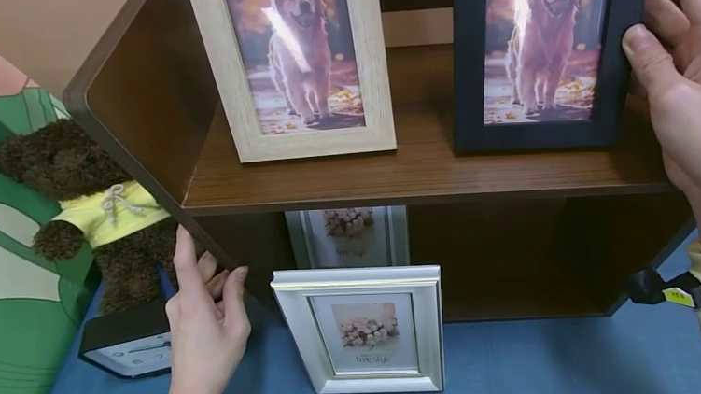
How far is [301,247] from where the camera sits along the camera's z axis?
0.564 metres

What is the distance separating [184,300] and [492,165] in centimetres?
27.4

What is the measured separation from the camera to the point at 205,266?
16.49 inches

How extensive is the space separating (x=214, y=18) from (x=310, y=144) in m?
0.105

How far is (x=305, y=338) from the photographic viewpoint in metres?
0.449

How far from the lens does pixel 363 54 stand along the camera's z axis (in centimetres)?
30.5

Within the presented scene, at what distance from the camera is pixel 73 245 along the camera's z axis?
601 mm

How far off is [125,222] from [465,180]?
501 mm

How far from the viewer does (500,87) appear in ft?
0.991

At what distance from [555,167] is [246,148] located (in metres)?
0.227

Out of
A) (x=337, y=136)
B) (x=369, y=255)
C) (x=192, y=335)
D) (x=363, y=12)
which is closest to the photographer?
(x=363, y=12)

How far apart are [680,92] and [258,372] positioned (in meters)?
0.531

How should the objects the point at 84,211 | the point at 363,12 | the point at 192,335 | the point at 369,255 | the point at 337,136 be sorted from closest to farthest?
the point at 363,12 < the point at 337,136 < the point at 192,335 < the point at 369,255 < the point at 84,211

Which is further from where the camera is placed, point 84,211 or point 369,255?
point 84,211

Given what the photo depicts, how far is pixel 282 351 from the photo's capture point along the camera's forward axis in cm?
54.9

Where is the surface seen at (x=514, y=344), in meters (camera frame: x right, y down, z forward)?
(0.202, 0.202, 0.513)

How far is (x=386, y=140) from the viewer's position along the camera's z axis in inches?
12.79

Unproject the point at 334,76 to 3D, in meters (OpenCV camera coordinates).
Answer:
(-0.009, -0.093, 0.320)

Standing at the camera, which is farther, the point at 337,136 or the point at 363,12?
the point at 337,136

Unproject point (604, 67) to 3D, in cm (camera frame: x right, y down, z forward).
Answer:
(16.9, -9.6, 28.0)

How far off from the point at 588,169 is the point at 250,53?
0.253 metres

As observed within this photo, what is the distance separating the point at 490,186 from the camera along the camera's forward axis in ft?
1.001

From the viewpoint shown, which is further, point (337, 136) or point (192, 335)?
point (192, 335)
